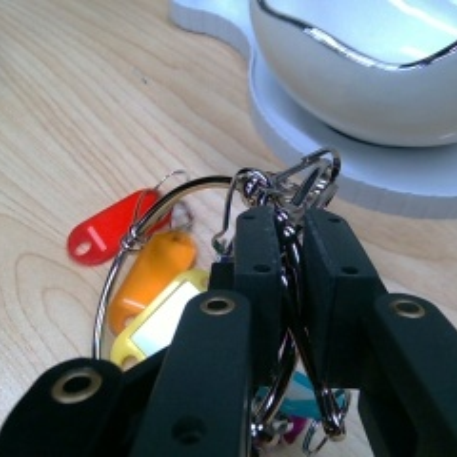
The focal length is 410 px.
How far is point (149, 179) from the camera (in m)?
0.195
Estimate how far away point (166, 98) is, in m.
0.230
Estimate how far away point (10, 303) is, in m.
0.159
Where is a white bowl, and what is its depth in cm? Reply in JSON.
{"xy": [414, 71], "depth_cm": 12.8}
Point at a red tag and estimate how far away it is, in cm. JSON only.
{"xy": [94, 240], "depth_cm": 16.9}
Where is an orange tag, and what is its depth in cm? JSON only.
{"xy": [166, 256], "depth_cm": 15.8}
